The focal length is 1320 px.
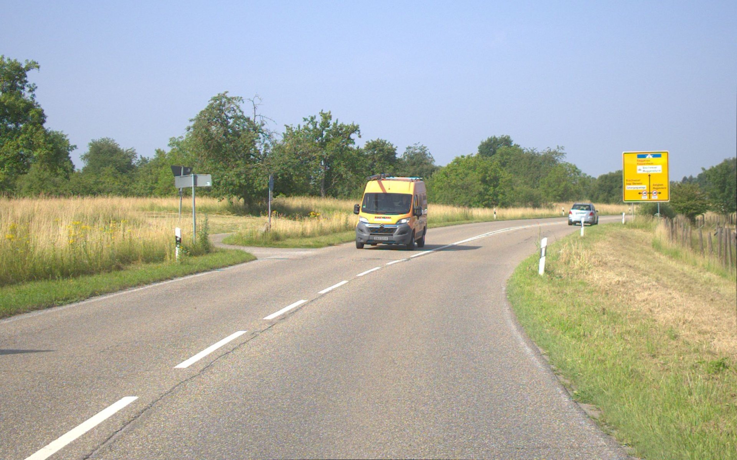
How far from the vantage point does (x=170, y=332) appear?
53.7 feet

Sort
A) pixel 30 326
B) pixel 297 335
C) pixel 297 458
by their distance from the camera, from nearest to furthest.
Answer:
pixel 297 458
pixel 297 335
pixel 30 326

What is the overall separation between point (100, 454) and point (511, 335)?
9238 mm

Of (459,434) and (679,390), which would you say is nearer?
(459,434)

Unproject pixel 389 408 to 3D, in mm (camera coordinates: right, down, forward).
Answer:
(185, 1422, 10288)

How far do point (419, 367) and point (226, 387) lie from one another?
2452 millimetres

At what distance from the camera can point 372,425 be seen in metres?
9.40

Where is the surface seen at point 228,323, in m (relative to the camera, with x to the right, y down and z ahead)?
(-1.86, 1.33, 17.88)

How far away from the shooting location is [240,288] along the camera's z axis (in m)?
24.9

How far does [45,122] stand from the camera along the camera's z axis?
6558 cm

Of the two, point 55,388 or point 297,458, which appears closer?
point 297,458

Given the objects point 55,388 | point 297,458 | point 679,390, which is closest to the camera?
point 297,458

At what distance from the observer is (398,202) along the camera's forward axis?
4850cm

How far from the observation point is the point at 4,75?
65.8 m

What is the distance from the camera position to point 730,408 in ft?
33.1

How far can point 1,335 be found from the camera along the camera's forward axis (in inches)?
621

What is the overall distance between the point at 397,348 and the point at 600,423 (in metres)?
5.17

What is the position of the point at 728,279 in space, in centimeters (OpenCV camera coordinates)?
(956, 143, 3470)

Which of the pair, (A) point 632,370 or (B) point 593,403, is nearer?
(B) point 593,403

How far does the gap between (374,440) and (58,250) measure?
1814cm

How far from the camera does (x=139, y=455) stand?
8111mm

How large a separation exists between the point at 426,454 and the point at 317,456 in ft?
2.29

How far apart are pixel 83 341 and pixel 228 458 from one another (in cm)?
754
